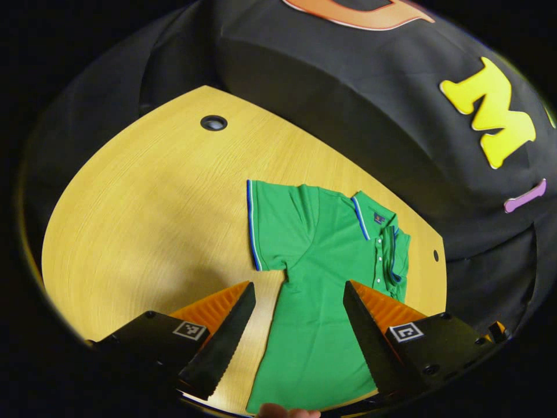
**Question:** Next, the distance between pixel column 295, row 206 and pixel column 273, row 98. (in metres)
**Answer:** Roughly 0.293m.

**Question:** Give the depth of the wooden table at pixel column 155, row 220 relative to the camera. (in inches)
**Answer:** Roughly 7.5in.

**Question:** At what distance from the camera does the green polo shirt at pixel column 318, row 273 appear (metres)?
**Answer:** Roughly 0.250m.

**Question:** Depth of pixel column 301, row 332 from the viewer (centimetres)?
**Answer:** Roughly 19.1cm.

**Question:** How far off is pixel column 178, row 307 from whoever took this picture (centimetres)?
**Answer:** Roughly 15.2cm.

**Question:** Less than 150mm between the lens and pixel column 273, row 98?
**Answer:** No.

